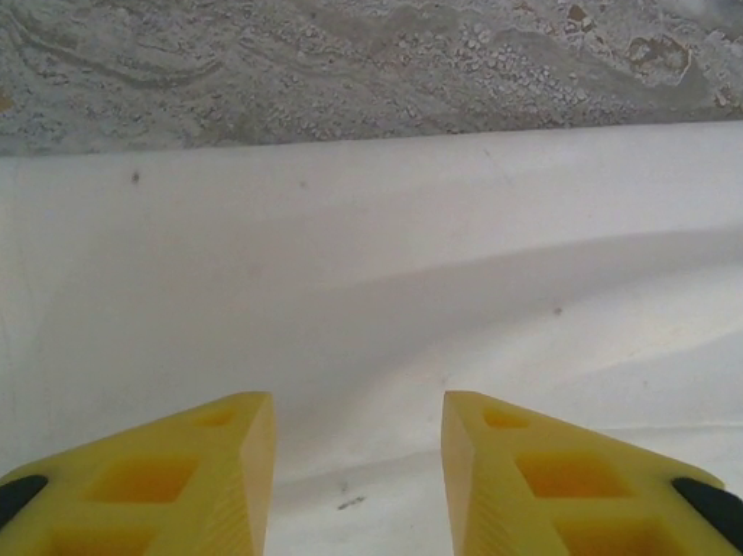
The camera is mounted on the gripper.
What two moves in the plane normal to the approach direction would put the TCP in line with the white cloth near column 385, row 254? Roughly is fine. right by 7 mm and up by 1 mm
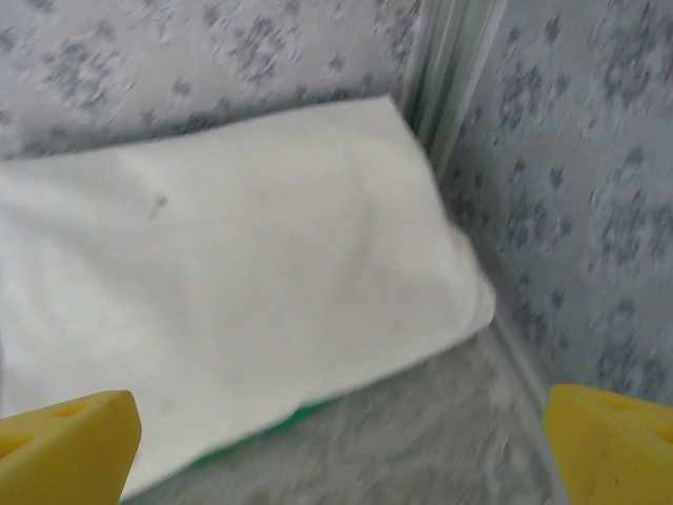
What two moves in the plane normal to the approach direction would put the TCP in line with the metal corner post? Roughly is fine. right by 85 mm and up by 62 mm
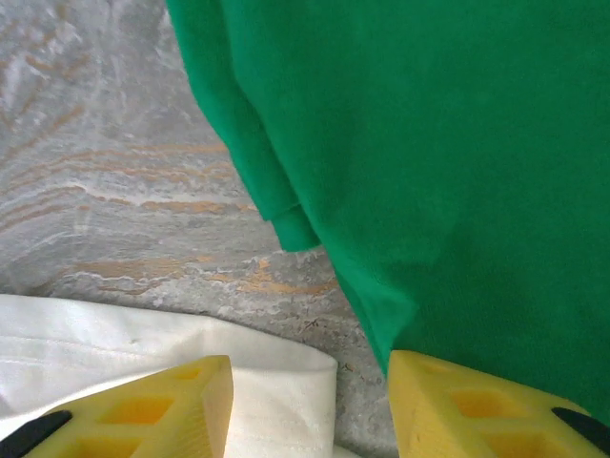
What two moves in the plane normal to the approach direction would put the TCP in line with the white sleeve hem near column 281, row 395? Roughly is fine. left by 9 mm and down by 24 mm
